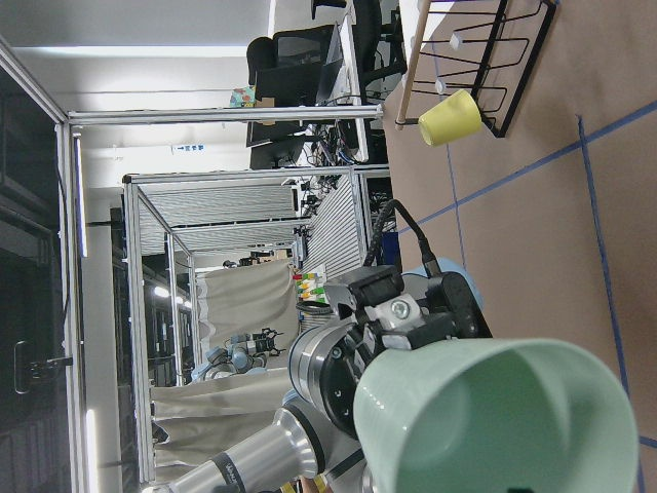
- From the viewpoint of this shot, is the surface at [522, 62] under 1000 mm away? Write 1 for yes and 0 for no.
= 1
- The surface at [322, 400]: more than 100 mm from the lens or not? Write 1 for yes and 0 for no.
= 1
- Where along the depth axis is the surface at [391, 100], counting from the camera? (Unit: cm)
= 140
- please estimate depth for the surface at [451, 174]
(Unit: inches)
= 42
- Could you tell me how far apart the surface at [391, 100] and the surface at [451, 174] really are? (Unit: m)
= 0.44
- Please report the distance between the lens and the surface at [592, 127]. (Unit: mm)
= 637
